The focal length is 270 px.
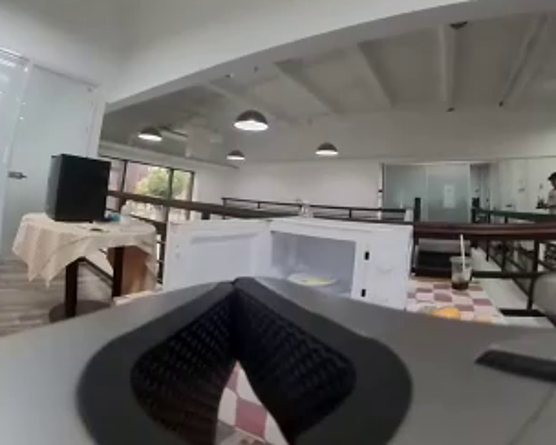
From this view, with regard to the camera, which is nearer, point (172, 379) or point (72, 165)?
point (172, 379)

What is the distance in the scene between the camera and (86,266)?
3.132 metres

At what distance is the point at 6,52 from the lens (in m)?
1.709

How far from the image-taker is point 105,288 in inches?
104.06

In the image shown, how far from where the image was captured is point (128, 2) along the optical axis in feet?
8.197

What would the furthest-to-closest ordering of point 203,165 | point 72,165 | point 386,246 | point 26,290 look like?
1. point 203,165
2. point 26,290
3. point 72,165
4. point 386,246

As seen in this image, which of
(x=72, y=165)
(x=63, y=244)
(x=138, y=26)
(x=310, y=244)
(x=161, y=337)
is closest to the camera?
(x=161, y=337)

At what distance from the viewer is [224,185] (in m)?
5.528

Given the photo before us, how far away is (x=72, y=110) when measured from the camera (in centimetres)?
262.9

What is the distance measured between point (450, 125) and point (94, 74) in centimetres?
601.0

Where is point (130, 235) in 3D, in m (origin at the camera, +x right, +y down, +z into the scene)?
(-0.953, 0.121, 1.676)

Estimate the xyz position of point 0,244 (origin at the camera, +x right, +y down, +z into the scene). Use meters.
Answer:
(-3.096, 0.476, 2.286)

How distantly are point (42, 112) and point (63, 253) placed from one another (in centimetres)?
228.7

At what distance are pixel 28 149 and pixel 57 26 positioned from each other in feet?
5.183

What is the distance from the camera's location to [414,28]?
4.368ft

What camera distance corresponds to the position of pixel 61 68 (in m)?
2.283

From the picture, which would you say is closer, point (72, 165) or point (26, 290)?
point (72, 165)

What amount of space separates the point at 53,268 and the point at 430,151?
18.932 ft

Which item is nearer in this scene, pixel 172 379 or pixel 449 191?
pixel 172 379

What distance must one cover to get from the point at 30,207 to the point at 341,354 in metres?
3.794

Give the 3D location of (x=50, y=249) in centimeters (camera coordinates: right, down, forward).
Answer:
(-134.0, 24.6, 135.6)

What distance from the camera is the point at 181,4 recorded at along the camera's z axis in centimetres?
221.9

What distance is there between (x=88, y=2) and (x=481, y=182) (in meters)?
7.539
